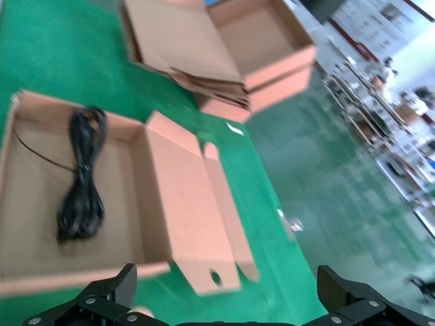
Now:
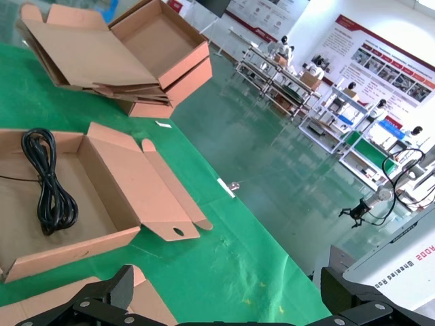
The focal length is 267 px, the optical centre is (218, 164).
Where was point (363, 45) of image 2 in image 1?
out of view
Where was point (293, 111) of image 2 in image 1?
[374, 141]
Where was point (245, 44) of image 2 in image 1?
[340, 57]
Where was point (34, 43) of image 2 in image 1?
[123, 11]
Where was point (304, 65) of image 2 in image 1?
[403, 94]
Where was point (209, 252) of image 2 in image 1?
[245, 310]
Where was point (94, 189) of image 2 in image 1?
[135, 192]
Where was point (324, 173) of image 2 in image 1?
[391, 218]
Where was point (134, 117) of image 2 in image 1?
[205, 114]
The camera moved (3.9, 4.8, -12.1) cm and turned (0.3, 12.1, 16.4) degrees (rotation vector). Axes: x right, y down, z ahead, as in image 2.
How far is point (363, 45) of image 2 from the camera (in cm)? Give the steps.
Same point in image 1: out of view, so can't triangulate
Depth ≈ 543.9 cm
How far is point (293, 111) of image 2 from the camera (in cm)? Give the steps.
Same point in image 1: (374, 141)
Lens distortion: small
With the camera's turn undone = (374, 141) rotated by (-0.3, -12.1, -16.4) degrees = (295, 113)
Parallax in x = 295 − 293 = 2 px, too small to triangulate
Depth ≈ 558.1 cm
